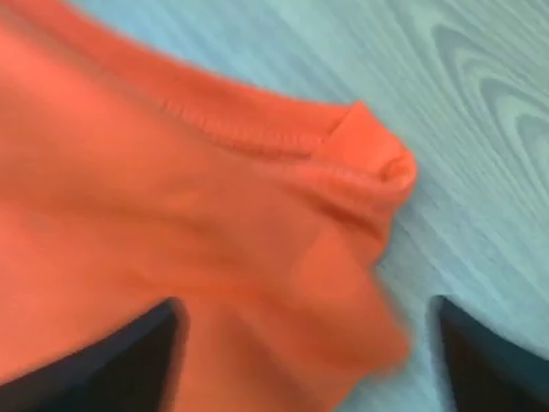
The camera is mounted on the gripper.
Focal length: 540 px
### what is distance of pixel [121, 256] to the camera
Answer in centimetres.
21.8 centimetres.

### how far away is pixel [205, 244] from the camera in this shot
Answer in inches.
8.3 inches.

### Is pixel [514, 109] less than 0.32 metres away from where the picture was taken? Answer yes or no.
Yes.

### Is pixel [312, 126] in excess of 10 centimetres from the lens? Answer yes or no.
Yes.

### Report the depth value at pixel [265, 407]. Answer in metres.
0.213 metres.

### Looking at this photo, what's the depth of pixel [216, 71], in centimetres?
23.5 centimetres.

